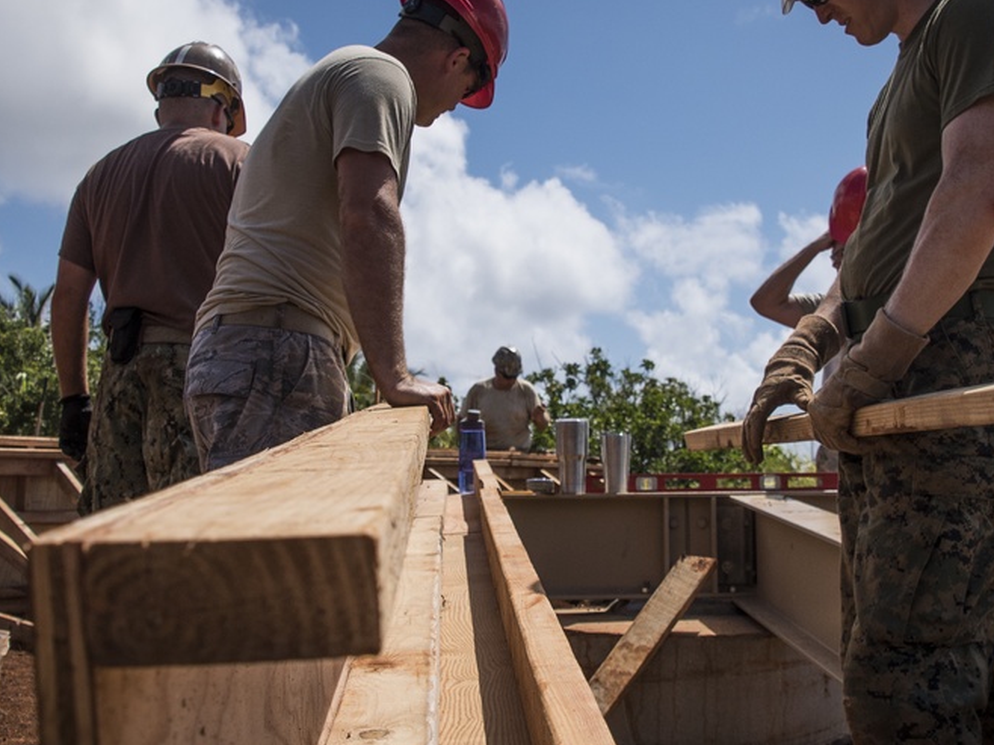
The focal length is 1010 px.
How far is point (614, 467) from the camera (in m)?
5.262
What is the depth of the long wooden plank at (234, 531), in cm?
56.6
